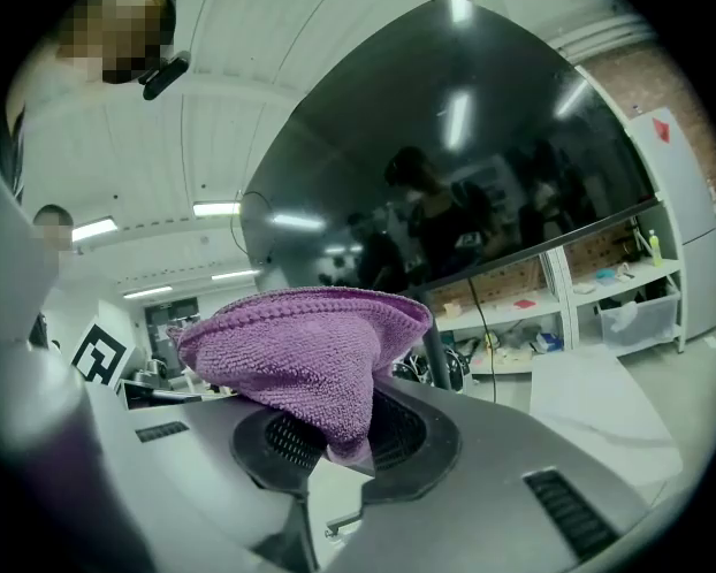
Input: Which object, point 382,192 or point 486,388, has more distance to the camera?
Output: Between point 382,192 and point 486,388, the greater distance from the camera belongs to point 486,388.
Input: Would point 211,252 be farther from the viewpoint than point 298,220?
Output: Yes
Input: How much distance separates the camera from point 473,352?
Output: The camera is separated from point 473,352 by 149 centimeters.
